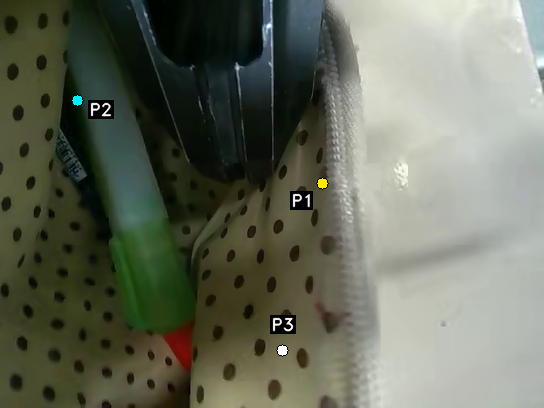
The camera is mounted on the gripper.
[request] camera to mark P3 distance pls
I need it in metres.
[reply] The camera is separated from mark P3 by 0.064 m.
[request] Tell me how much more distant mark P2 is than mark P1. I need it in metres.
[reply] In this image, mark P2 is behind mark P1 by roughly 0.022 m.
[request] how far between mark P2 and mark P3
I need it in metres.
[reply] Mark P2 and mark P3 are 0.083 m apart.
